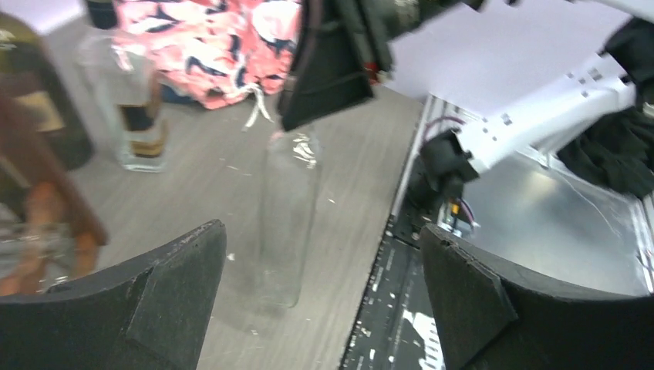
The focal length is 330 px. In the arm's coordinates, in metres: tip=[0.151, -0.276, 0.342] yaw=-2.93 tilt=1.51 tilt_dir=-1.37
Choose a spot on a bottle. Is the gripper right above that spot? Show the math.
Bottle: pixel (30, 82)
Spot straight below the gripper: (264, 355)
Error right in the image ≈ -0.291 m
Error up in the image ≈ 0.227 m
Image right, in the arm's axes = (cos(yaw), sin(yaw)) = (cos(-2.93), sin(-2.93)) = (-0.978, -0.210)
Image up, in the arm's axes = (-sin(yaw), cos(yaw)) = (0.210, -0.978)
Move = error right × image right + error up × image up = -0.291 × (-0.978, -0.210) + 0.227 × (0.210, -0.978) = (0.332, -0.161) m
Target = tip + move = (0.151, -0.276) + (0.332, -0.161) = (0.483, -0.437) m
Length of the move = √(0.332² + (-0.161)²) = 0.369 m
Lined up (within 0.02 m)? 0.369 ≥ 0.02, so no
